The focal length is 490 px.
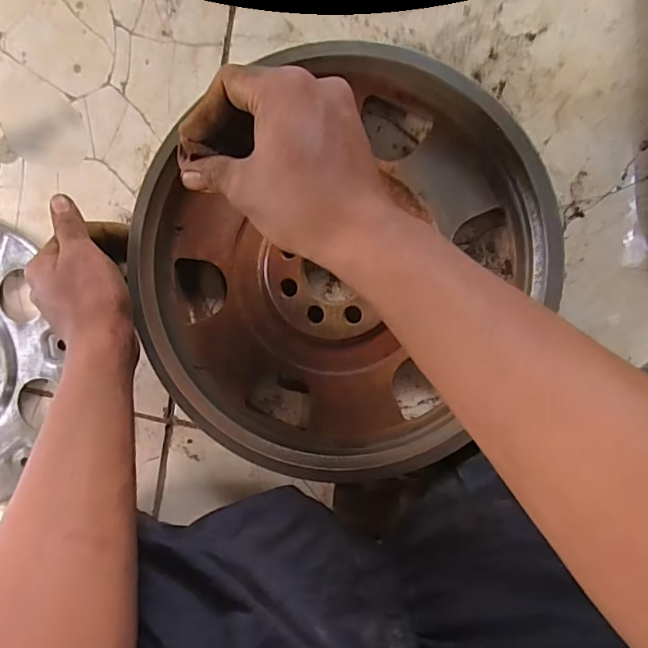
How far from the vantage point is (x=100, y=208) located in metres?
0.428

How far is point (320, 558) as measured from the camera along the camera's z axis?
0.330 m

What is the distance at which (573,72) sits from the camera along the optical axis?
360 mm

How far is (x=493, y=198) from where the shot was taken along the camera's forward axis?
0.353 meters

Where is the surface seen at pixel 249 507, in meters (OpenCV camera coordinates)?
(-0.051, 0.126, 0.337)

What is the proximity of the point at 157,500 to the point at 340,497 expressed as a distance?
171 millimetres

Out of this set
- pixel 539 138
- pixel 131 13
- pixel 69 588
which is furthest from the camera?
pixel 131 13

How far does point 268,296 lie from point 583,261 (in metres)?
0.242

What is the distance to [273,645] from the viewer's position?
27.9cm

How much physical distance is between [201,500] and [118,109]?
0.350m

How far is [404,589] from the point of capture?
1.058 ft

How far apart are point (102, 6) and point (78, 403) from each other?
0.339 metres

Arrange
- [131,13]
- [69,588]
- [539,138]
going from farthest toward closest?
[131,13]
[539,138]
[69,588]

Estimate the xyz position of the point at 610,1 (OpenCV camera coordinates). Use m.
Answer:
(0.205, -0.231, 0.351)

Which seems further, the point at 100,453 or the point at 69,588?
the point at 100,453

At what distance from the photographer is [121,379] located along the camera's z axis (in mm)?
334

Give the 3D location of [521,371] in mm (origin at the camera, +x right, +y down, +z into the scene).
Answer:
(80, 19, 198)

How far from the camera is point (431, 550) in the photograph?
319 mm

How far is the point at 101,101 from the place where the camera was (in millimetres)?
424

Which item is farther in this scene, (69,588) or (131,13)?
(131,13)

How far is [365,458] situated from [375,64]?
0.284m

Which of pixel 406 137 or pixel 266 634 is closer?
pixel 266 634

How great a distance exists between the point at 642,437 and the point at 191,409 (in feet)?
0.970
